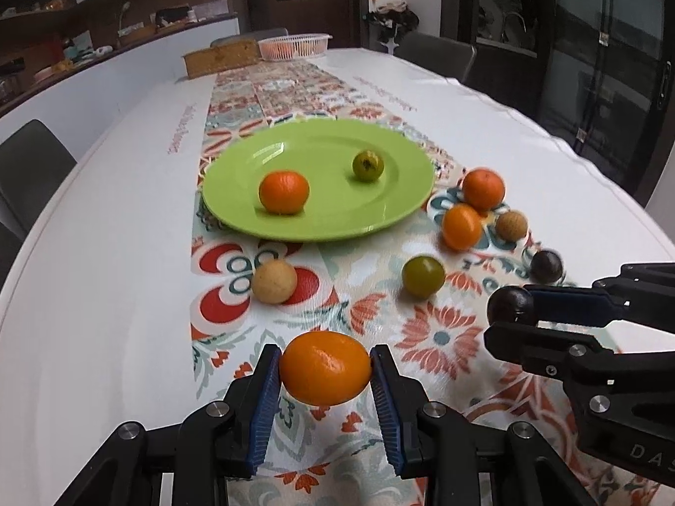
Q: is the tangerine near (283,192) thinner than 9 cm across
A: Yes
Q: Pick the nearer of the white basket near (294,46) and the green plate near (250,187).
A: green plate
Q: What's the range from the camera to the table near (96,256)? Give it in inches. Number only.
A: 9.5
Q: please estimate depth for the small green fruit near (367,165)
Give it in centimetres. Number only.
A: 25.9
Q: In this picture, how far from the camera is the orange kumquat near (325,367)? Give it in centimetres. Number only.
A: 10.7
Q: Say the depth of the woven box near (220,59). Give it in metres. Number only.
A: 0.800
